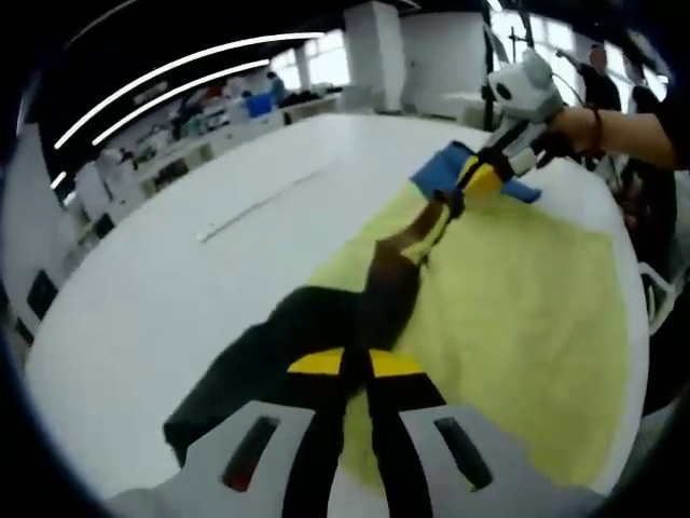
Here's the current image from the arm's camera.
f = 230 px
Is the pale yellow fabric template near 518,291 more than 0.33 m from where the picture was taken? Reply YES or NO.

NO

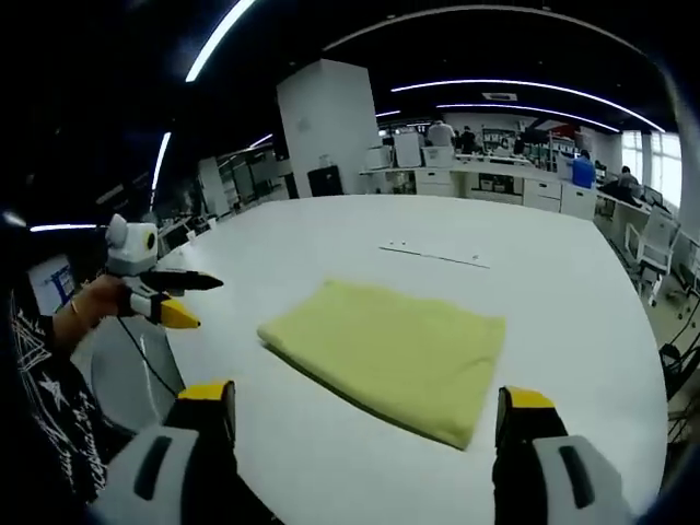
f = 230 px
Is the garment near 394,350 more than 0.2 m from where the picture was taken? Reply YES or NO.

YES

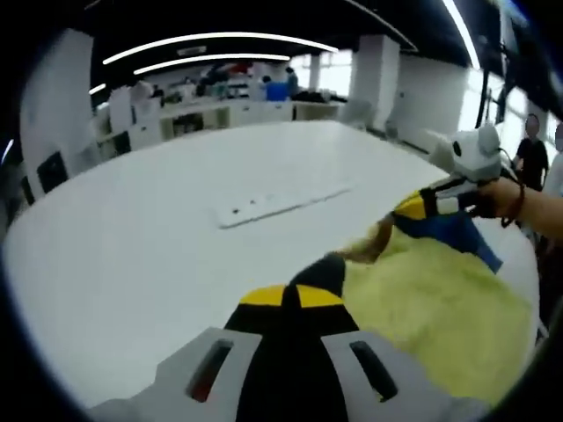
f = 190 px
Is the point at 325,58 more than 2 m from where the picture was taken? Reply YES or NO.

YES

